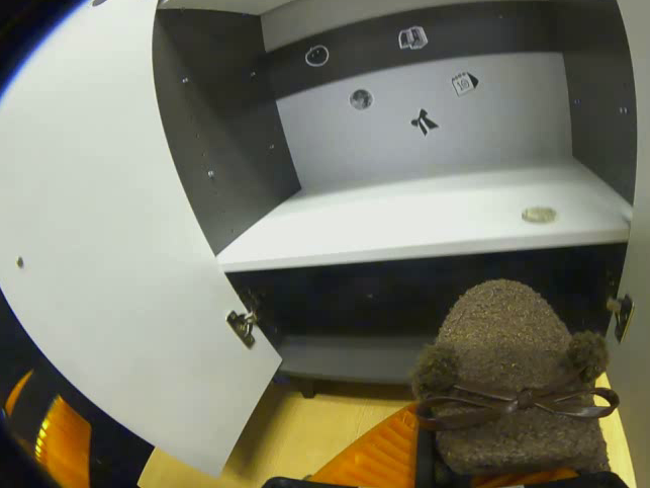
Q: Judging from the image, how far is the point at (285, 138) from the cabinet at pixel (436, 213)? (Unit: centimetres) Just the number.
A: 38.0
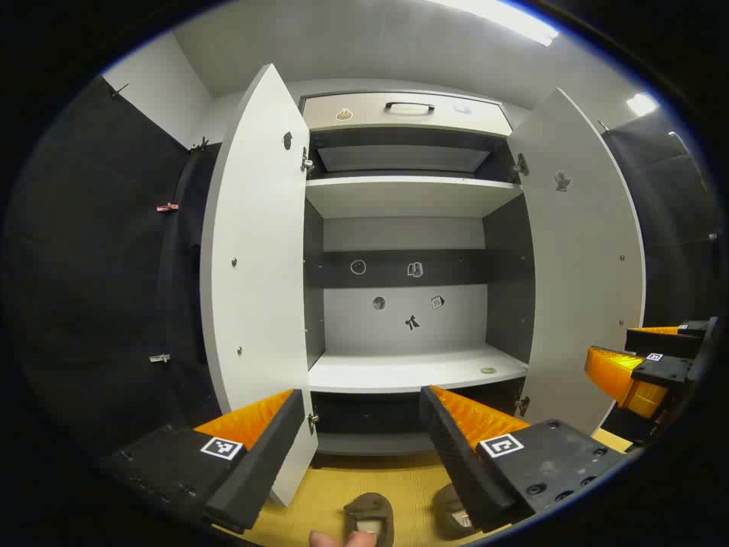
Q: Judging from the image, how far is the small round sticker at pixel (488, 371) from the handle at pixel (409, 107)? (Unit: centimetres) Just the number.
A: 72.4
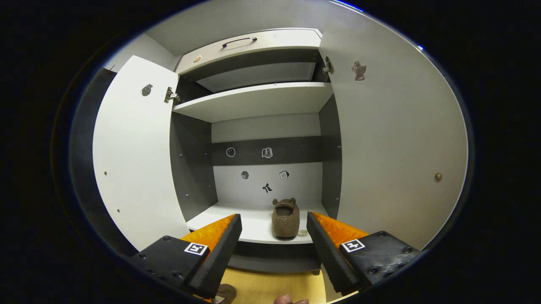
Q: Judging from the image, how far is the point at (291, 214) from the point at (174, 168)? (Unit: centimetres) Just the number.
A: 39.1
